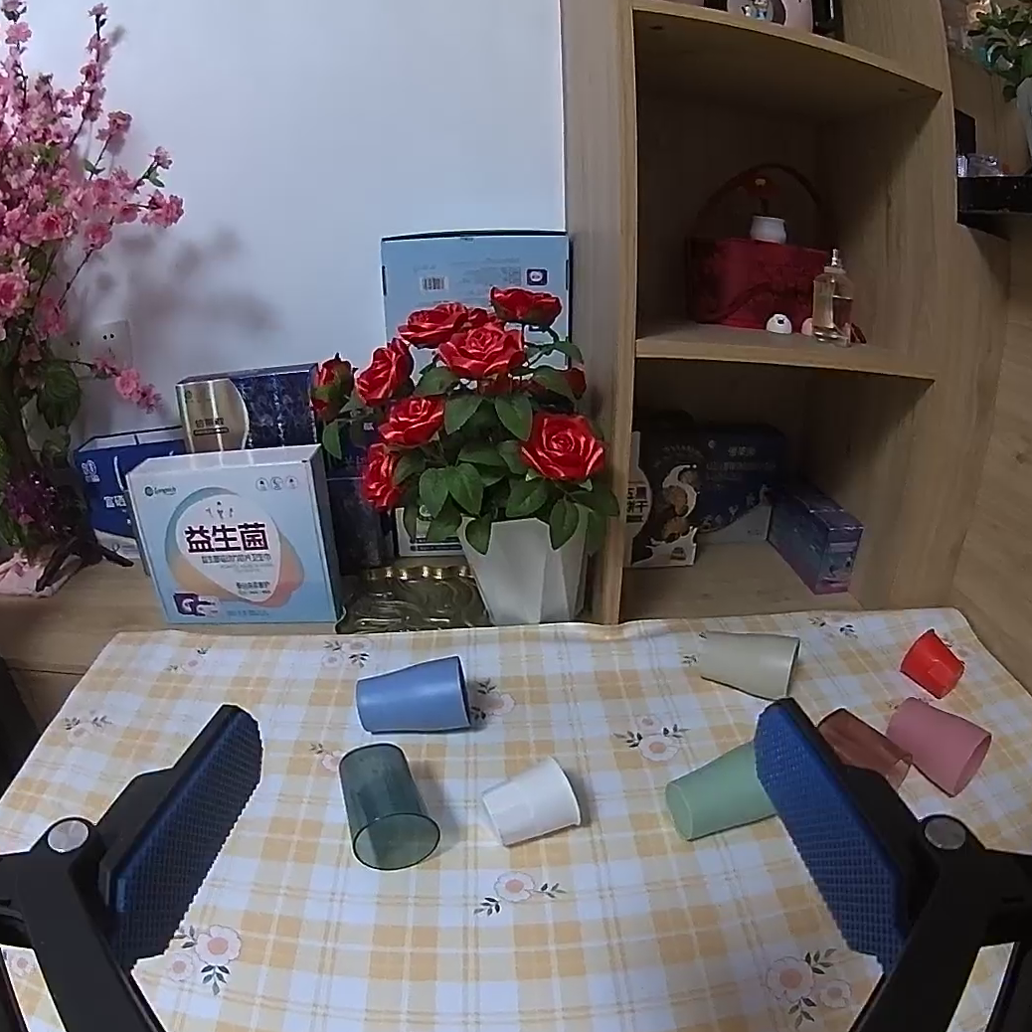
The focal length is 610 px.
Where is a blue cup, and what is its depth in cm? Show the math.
Pixel: (422, 697)
Edge pixels: (406, 667), (417, 731)
Size in pixels = √((417 − 406)² + (731 − 667)²) = 65 px
Physical size ≈ 6.3 cm
Distance = focal length × physical size ÷ size in pixels = 610 × 6.3 ÷ 65 = 59.1 cm
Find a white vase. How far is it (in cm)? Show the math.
Pixel: (533, 581)
Edge pixels: (474, 575), (585, 566)
Size in pixels = √((585 − 474)² + (575 − 566)²) = 111 px
Physical size ≈ 13.3 cm
Distance = focal length × physical size ÷ size in pixels = 610 × 13.3 ÷ 111 = 73.1 cm
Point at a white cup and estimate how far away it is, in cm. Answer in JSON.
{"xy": [527, 805], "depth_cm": 44.2}
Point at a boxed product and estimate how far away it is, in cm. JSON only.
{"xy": [235, 531], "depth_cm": 74.5}
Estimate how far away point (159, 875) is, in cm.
7.0
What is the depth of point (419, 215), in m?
0.853
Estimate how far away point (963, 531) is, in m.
0.697
